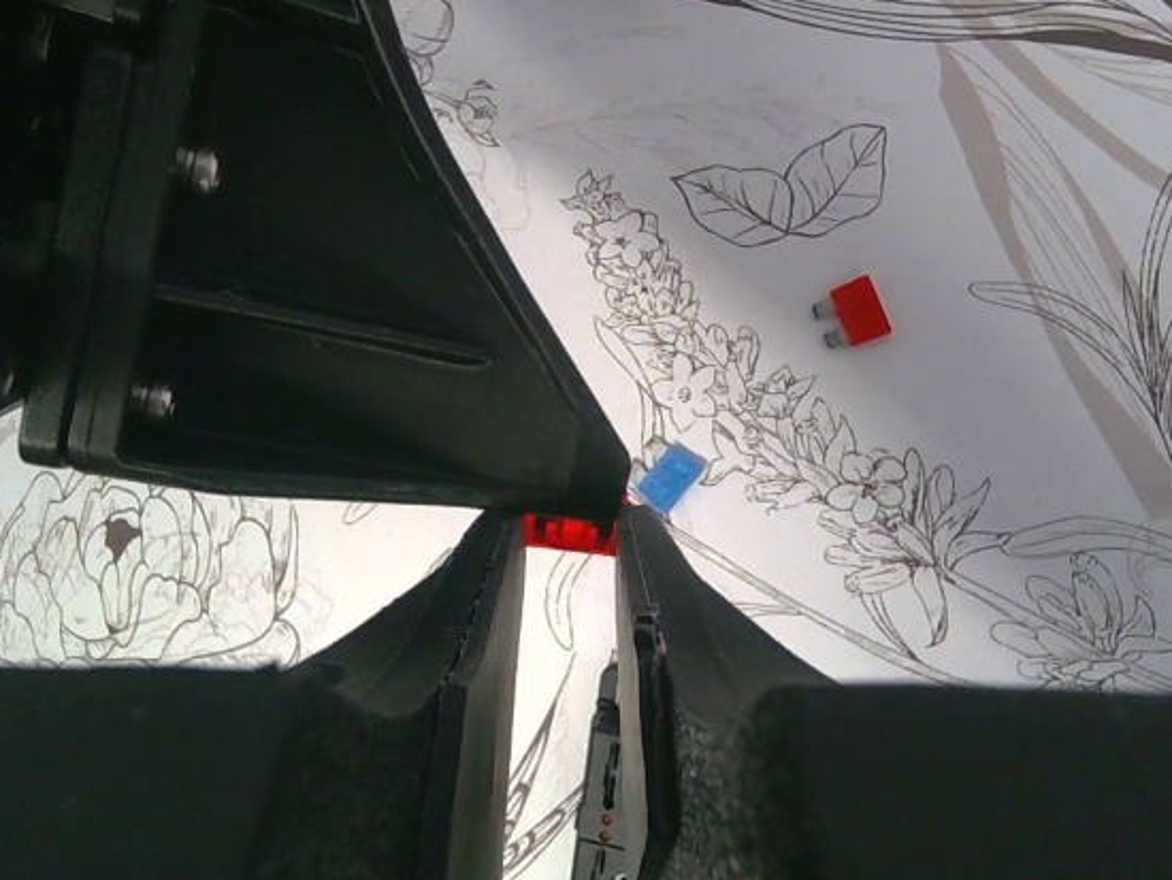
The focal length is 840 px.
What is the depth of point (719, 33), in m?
0.272
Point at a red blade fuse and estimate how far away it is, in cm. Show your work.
Position in the image: (857, 307)
Endpoints: (839, 287), (862, 342)
Span in the image = √((862 − 839)² + (342 − 287)²) = 60 px
Physical span ≈ 1.8 cm
Depth = focal length × physical span / span in the image = 840 × 1.8 / 60 = 25.2 cm
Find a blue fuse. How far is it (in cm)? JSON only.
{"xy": [678, 467], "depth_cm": 26.0}
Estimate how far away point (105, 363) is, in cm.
9.9
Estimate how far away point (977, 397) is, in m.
0.244
